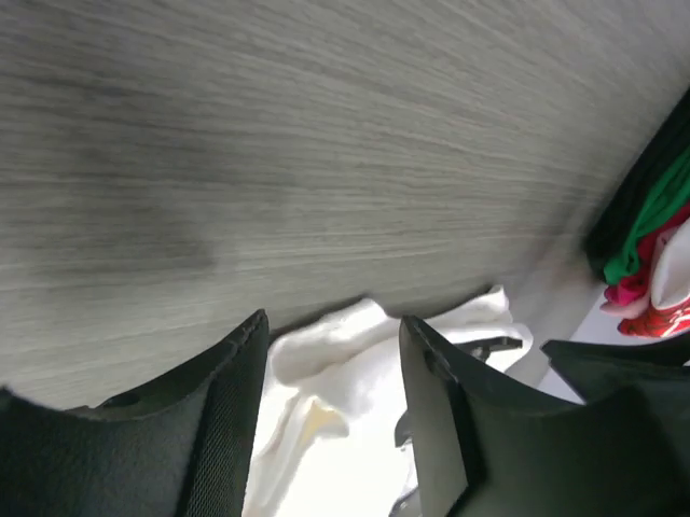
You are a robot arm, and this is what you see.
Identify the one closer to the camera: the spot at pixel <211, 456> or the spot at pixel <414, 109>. That would be the spot at pixel <211, 456>.
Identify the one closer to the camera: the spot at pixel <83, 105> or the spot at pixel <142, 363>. That would be the spot at pixel <83, 105>.
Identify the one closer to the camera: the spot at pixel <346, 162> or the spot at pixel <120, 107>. That would be the spot at pixel <120, 107>.
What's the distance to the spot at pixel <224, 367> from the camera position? It's about 90 mm away.
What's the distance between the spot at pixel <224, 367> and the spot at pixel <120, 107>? roughly 72 mm
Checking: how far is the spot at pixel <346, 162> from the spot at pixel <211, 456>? It's about 117 mm.
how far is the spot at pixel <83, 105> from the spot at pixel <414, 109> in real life They're about 119 mm apart.
